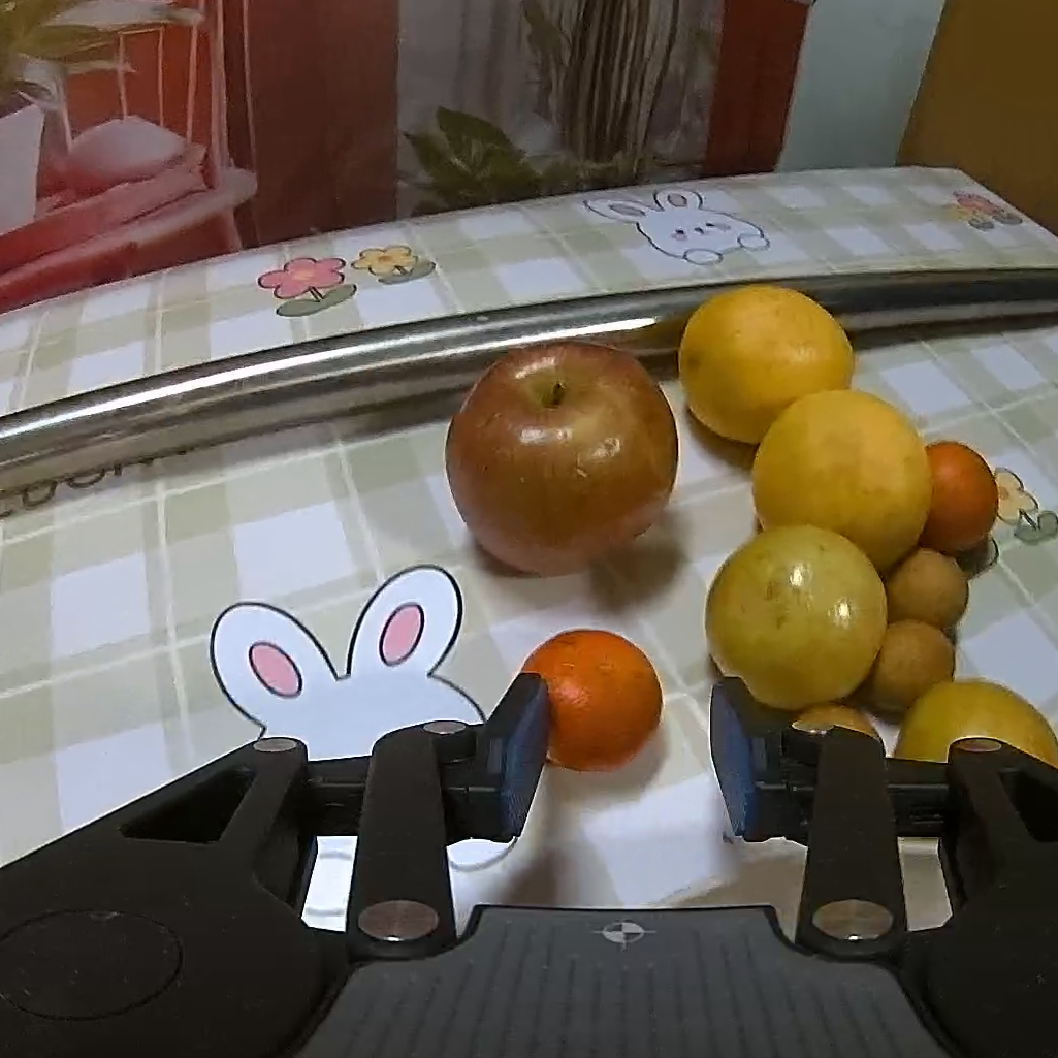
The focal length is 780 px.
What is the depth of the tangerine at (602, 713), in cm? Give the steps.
Real size ≈ 3.1 cm
Endpoints: (577, 629), (618, 766)
Apparent size = √((618 - 577)² + (766 - 629)²) = 143 px
Distance = focal length × real size / apparent size = 780 × 3.1 / 143 = 16.9 cm
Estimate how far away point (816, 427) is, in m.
0.215
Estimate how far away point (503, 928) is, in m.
0.061
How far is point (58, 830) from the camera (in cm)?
14.5
